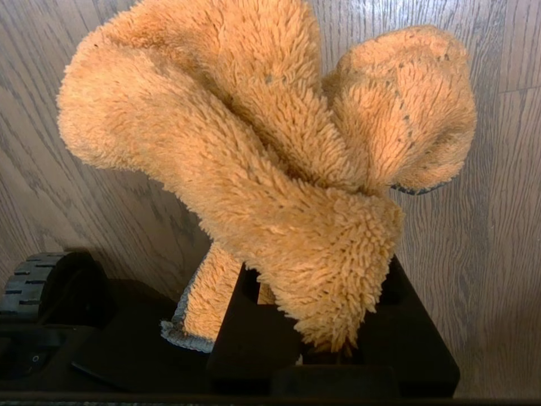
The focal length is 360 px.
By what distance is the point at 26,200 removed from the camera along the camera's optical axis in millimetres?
504

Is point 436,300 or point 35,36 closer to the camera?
point 35,36

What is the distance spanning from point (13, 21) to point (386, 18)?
0.399m

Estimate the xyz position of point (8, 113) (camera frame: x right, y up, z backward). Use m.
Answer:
(-0.318, 0.109, -0.450)

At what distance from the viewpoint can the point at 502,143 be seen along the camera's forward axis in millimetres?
412

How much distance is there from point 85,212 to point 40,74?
7.11 inches

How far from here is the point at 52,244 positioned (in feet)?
1.752

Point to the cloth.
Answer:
(270,168)

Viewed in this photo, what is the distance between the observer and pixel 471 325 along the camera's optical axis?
21.42 inches

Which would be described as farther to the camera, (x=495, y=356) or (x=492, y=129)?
(x=495, y=356)

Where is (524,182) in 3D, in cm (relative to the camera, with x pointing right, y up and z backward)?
(31.4, 2.5, -43.4)

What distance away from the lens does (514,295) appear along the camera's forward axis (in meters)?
0.516

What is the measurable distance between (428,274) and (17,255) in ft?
1.969

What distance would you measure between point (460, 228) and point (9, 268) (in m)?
0.653

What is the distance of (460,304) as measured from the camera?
1.723 ft

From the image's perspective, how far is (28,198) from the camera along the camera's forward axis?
19.79 inches

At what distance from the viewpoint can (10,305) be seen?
43.1 cm
